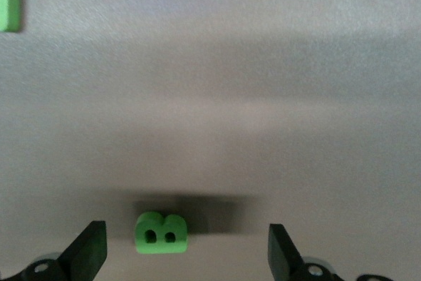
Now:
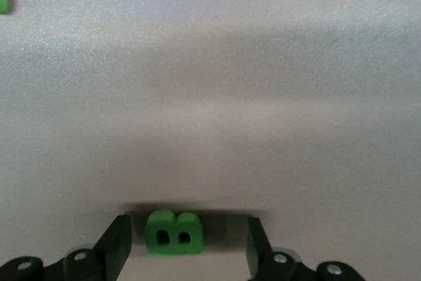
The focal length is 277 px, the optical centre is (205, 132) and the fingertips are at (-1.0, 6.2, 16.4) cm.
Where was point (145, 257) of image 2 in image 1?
[133, 253]
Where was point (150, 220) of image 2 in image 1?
[139, 220]
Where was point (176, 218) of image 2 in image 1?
[163, 219]
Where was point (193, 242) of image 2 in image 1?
[178, 242]
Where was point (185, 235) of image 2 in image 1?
[171, 235]
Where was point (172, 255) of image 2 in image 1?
[158, 252]
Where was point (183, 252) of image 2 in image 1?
[169, 250]
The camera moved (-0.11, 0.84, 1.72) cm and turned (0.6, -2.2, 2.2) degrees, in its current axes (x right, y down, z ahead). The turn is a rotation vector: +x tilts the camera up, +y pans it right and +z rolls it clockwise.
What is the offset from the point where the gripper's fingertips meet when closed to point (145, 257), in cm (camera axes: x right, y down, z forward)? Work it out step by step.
In image 1: (133, 253)
Lens distortion: small
Corrected for the turn = (133, 253) rotated by (-0.6, 2.2, -2.2) degrees = (149, 258)
Shift in x = 149 − 145 = 4 px, too small to triangulate
Depth ≈ 16.2 cm
Right of the camera = (x − centre x) × depth ÷ focal length = (145 − 205) × 16.2 ÷ 277 = -3.5 cm
Down from the camera = (y − centre y) × depth ÷ focal length = (257 − 132) × 16.2 ÷ 277 = 7.3 cm
From the fingertips = (right, down, depth) − fingertips = (-3.5, 7.3, 16.2) − (-1.0, 6.2, 16.4) = (-2.5, 1.1, -0.2) cm
Between the fingers? maybe
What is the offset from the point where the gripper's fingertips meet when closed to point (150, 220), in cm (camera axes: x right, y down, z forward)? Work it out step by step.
In image 1: (139, 220)
Lens distortion: small
Corrected for the turn = (139, 220) rotated by (-0.6, 2.2, -2.2) degrees = (153, 225)
Shift in y = 225 − 220 = 5 px, too small to triangulate
Depth ≈ 14.5 cm
Right of the camera = (x − centre x) × depth ÷ focal length = (150 − 205) × 14.5 ÷ 277 = -2.9 cm
Down from the camera = (y − centre y) × depth ÷ focal length = (220 − 132) × 14.5 ÷ 277 = 4.6 cm
From the fingertips = (right, down, depth) − fingertips = (-2.9, 4.6, 14.5) − (-1.0, 6.2, 16.4) = (-1.9, -1.6, -1.9) cm
Between the fingers? no
